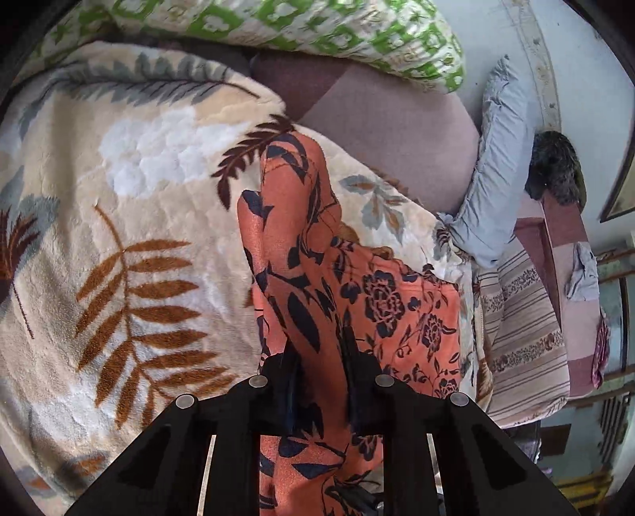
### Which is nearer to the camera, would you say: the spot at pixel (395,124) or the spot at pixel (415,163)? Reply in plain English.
For the spot at pixel (395,124) versus the spot at pixel (415,163), closer to the camera is the spot at pixel (395,124).

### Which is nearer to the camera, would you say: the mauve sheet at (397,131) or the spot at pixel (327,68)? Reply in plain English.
For the mauve sheet at (397,131) versus the spot at pixel (327,68), closer to the camera is the spot at pixel (327,68).

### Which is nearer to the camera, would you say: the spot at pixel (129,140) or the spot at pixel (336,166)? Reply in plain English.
For the spot at pixel (129,140) versus the spot at pixel (336,166), closer to the camera is the spot at pixel (129,140).

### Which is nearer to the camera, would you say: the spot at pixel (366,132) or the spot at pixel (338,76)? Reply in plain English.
For the spot at pixel (366,132) versus the spot at pixel (338,76), closer to the camera is the spot at pixel (338,76).

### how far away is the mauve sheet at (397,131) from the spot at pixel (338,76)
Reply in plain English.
In the real scene, the spot at pixel (338,76) and the mauve sheet at (397,131) are separated by 14.0cm, point to point.

